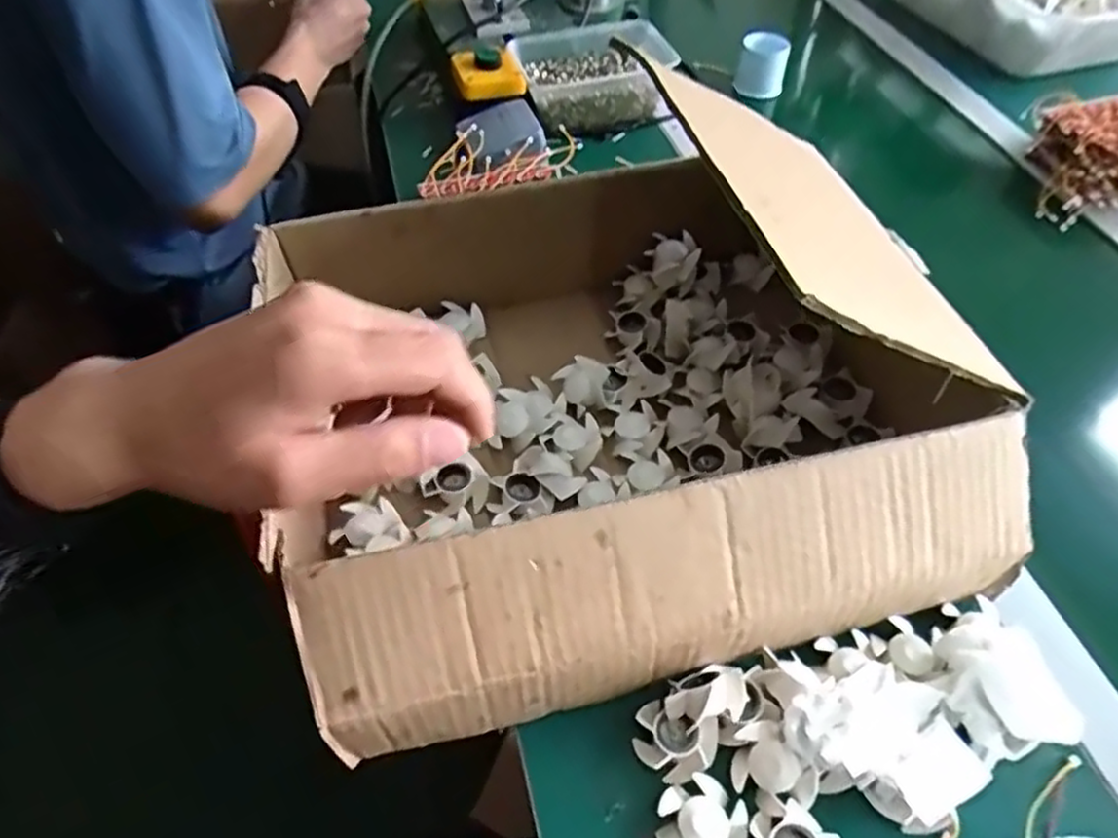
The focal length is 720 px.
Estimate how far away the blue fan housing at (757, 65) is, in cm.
84.7
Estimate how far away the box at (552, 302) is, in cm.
46.0
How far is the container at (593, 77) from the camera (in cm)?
80.5
